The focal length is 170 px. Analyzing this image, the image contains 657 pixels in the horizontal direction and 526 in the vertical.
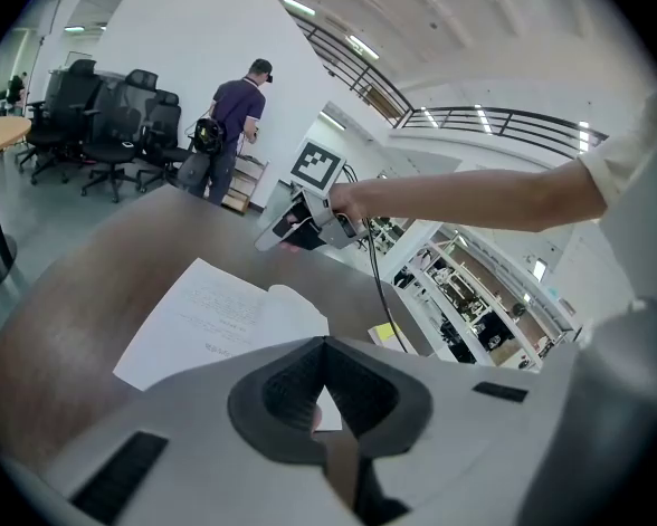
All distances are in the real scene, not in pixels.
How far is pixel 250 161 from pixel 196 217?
6.488ft

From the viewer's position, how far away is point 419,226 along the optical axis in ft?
7.215

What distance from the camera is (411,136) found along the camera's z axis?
9.403 ft

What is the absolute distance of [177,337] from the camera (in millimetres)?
180

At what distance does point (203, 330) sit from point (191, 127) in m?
2.597

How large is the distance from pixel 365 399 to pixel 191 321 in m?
0.269

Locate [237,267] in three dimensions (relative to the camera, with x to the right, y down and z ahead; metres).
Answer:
(-0.218, 0.012, 0.374)

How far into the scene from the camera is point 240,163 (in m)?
1.834

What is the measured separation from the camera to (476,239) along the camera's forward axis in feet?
6.047

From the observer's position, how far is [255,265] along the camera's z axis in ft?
1.380

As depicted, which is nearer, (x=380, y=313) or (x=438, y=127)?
(x=380, y=313)

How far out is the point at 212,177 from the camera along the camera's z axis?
1298mm

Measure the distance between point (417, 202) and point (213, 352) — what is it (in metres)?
0.358

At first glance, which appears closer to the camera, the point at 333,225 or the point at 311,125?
the point at 333,225

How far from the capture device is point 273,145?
1881mm

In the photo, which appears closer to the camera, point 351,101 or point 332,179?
point 332,179

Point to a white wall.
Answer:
(182,40)

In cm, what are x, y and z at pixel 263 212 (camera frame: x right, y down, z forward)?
(-102.1, -78.7, 246.3)
